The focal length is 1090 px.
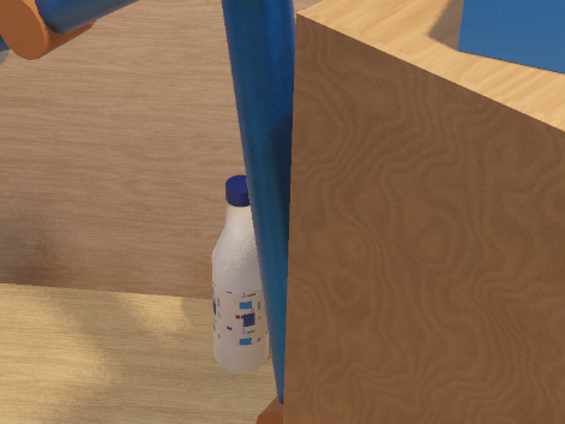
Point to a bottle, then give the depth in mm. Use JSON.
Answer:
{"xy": [238, 287], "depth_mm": 1101}

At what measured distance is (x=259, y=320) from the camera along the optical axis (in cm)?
113.9

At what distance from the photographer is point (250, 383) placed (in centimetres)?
116.5

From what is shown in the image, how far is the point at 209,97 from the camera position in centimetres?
137.5

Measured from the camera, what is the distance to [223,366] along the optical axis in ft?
3.875

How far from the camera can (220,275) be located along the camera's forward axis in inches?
43.38

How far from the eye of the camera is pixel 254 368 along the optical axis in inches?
46.42

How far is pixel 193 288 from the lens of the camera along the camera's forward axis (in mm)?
1580

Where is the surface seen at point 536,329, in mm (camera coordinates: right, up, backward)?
(123, -57, -539)

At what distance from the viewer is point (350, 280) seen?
2.040 ft

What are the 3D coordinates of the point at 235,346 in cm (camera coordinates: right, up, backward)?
(-5.0, -14.2, -115.3)
